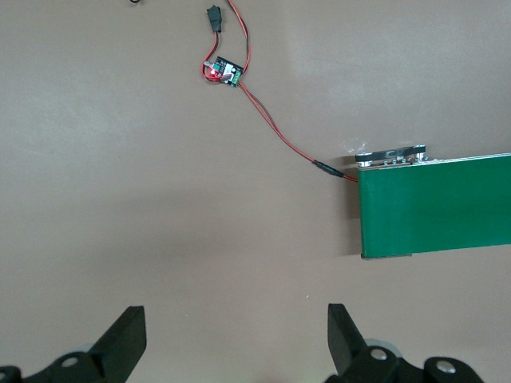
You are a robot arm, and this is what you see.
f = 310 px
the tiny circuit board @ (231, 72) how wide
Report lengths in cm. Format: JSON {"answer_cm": 3.6}
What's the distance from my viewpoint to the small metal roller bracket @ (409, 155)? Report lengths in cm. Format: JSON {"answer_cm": 50.8}
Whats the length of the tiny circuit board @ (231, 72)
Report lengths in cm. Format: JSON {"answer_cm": 5.0}
